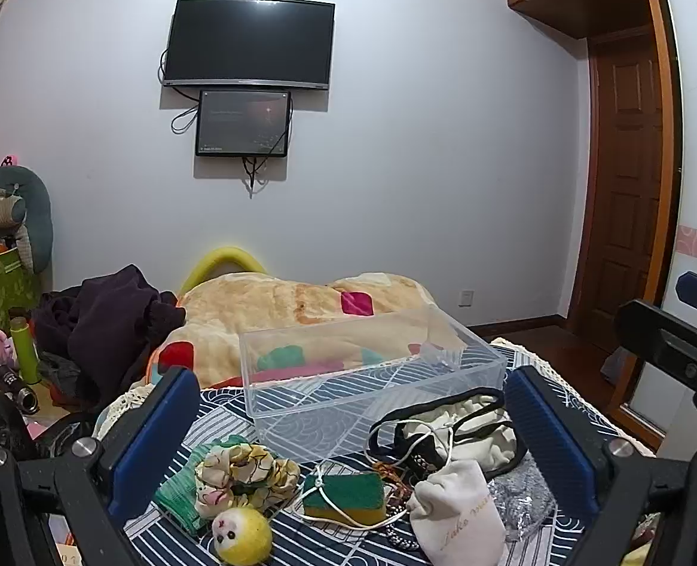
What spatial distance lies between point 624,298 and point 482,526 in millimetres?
2216

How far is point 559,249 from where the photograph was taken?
7.147 feet

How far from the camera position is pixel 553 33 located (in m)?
1.726

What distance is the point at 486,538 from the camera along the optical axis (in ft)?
0.630

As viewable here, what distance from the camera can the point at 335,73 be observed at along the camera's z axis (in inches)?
59.14

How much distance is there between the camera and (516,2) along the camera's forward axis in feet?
4.997

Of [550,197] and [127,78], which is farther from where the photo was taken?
[550,197]

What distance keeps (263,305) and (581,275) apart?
217.7 cm

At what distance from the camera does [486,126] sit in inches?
70.17

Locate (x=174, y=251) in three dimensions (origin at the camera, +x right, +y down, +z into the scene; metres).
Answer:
(-0.793, -0.135, 1.542)

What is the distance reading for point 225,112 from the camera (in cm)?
136.2

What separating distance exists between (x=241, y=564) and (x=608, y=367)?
203.9 centimetres

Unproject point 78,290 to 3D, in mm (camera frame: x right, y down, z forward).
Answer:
(-695, 29, 760)

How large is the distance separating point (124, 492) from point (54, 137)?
1887mm

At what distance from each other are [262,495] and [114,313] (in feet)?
1.961

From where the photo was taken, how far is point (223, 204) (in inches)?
60.89

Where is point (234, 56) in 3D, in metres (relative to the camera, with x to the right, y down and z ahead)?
(-0.495, -0.961, 1.298)

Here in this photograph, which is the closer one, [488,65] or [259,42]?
[259,42]

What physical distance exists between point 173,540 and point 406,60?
1927 millimetres

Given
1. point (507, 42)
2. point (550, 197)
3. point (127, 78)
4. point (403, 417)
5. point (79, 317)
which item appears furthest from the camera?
point (550, 197)

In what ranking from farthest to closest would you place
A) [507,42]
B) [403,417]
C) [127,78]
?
[507,42] > [127,78] > [403,417]

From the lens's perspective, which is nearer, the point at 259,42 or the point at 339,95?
the point at 259,42

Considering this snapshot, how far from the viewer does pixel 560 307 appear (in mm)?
2320
